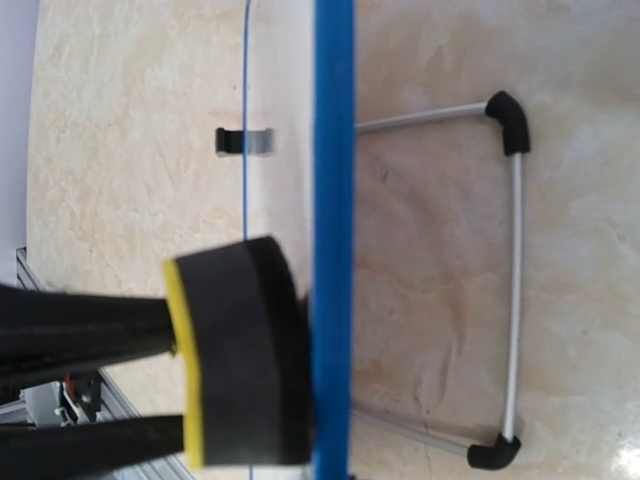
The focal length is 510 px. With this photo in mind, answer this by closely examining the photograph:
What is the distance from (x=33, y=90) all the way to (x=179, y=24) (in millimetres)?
366

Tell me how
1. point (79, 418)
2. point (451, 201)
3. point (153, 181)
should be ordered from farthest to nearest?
point (79, 418) → point (153, 181) → point (451, 201)

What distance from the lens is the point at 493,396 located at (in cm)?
21.1

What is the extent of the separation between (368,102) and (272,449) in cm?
19.6

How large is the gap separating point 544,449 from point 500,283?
0.074 meters

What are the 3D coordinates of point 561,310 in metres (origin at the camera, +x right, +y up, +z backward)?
(0.096, -0.027, -0.187)

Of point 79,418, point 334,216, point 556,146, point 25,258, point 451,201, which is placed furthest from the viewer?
point 25,258

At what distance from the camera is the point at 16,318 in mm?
82

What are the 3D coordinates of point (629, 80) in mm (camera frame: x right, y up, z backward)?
(112, 57, -159)

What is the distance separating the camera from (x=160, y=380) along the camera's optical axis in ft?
1.386

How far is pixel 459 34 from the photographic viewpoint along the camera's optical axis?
0.664 ft

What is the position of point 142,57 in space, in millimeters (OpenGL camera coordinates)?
(-138, 146, -384)

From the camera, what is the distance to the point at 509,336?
0.203 m

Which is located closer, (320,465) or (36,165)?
(320,465)

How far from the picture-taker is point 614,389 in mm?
174

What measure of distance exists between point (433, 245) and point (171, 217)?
0.221 metres

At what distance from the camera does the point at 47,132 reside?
0.563 m

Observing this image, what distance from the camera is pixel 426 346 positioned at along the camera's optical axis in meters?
0.233

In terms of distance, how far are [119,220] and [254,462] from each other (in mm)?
407

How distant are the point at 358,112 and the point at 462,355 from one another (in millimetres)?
125

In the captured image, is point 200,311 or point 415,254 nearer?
point 200,311

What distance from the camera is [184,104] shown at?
347 millimetres

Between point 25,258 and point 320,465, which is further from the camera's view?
point 25,258
